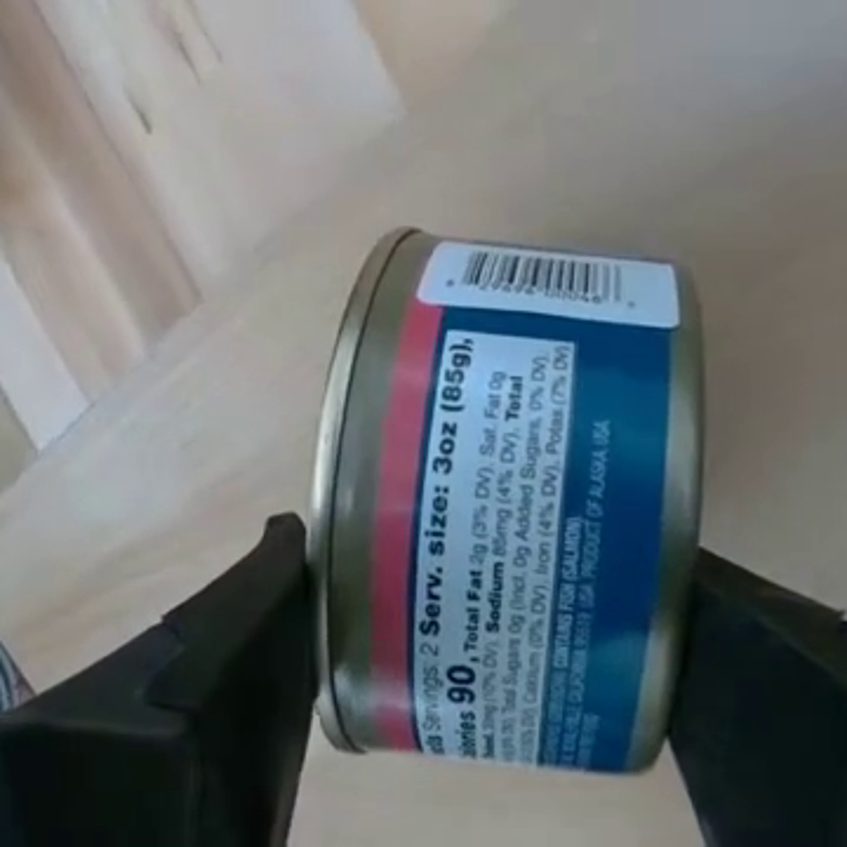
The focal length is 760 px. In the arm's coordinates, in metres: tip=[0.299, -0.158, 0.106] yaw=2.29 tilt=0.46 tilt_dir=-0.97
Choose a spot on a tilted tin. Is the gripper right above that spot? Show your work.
Tilted tin: at (504, 509)
Spot straight below the gripper: (479, 556)
Gap right in the picture ≈ 0.010 m
Gap up in the picture ≈ 0.017 m
Picture right, in the arm's axes = (cos(yaw), sin(yaw)) = (cos(2.29), sin(2.29)) = (-0.659, 0.752)
Picture up, in the arm's axes = (-sin(yaw), cos(yaw)) = (-0.752, -0.659)
Move = gap right · picture right + gap up · picture up = 0.010 · (-0.659, 0.752) + 0.017 · (-0.752, -0.659) = (-0.019, -0.004) m
New position = tip + move = (0.299, -0.158) + (-0.019, -0.004) = (0.280, -0.162) m
Distance to move = √((-0.019)² + (-0.004)²) = 0.019 m
Lined up (within 0.02 m)? 0.019 < 0.02, so yes
